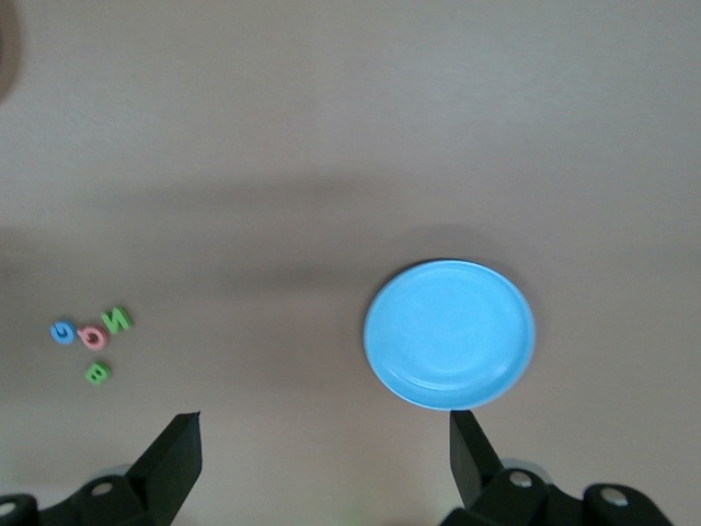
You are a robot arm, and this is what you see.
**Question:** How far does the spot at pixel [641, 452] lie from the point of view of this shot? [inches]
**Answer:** 21.8 inches

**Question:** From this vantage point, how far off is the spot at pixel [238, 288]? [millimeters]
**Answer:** 538 millimeters

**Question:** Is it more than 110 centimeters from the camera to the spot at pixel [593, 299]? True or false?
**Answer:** False

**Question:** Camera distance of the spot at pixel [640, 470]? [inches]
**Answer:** 22.1 inches

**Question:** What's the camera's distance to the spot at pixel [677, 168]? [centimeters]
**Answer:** 44.9 centimeters

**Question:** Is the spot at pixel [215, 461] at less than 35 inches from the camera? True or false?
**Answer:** True

